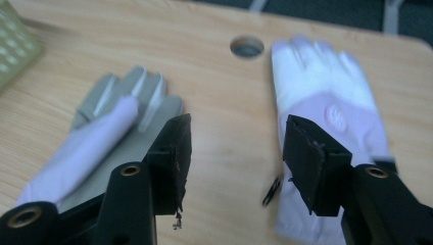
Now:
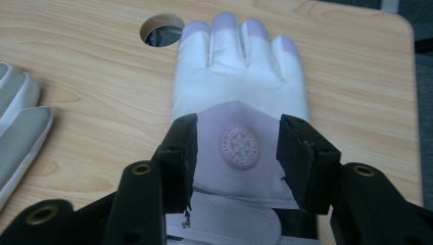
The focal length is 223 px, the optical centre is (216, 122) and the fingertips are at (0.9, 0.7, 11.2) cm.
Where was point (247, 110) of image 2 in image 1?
[336, 96]
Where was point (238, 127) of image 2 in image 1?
[333, 106]
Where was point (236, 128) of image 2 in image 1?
[333, 106]
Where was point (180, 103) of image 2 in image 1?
[286, 92]
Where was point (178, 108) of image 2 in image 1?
[285, 96]
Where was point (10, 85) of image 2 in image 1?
[150, 80]
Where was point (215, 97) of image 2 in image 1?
[313, 87]
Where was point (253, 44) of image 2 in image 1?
[328, 56]
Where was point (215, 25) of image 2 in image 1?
[296, 42]
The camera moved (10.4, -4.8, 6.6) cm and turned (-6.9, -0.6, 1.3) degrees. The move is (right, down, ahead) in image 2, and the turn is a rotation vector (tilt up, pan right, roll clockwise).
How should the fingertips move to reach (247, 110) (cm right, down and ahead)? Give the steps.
Match in image 1: (336, 96)
Lens distortion: small
Without the rotation = (336, 96) rotated by (6.9, 0.6, -1.3) degrees = (341, 65)
Shift in x = 341 − 247 = 94 px
Pixels from centre = 341 − 216 = 125 px
Depth = (focal length × move right − pixels from centre × move ahead) ÷ shift = (223 × 10.4 − 125 × 6.6) ÷ 94 = (2319.2 − 825) ÷ 94 = 1494.2 ÷ 94 = 15.9 cm
Right of the camera = (x − centre x) × depth ÷ focal length = (247 − 216) × 15.9 ÷ 223 = 2.2 cm
Down from the camera = (y − centre y) × depth ÷ focal length = (110 − 122) × 15.9 ÷ 223 = -0.9 cm
From the fingertips = (right, down, depth) − fingertips = (2.2, -0.9, 15.9) − (0.9, 0.7, 11.2) = (1.3, -1.6, 4.7) cm
Between the fingers? no
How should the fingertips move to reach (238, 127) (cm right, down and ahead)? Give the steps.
Match in image 1: (333, 106)
Lens distortion: small
Without the rotation = (333, 106) rotated by (6.9, 0.6, -1.3) degrees = (337, 76)
Shift in x = 337 − 238 = 99 px
Pixels from centre = 337 − 216 = 121 px
Depth = (focal length × move right − pixels from centre × move ahead) ÷ shift = (223 × 10.4 − 121 × 6.6) ÷ 99 = (2319.2 − 798.6) ÷ 99 = 1520.6 ÷ 99 = 15.4 cm
Right of the camera = (x − centre x) × depth ÷ focal length = (238 − 216) × 15.4 ÷ 223 = 1.5 cm
Down from the camera = (y − centre y) × depth ÷ focal length = (127 − 122) × 15.4 ÷ 223 = 0.3 cm
From the fingertips = (right, down, depth) − fingertips = (1.5, 0.3, 15.4) − (0.9, 0.7, 11.2) = (0.6, -0.4, 4.2) cm
Between the fingers? no
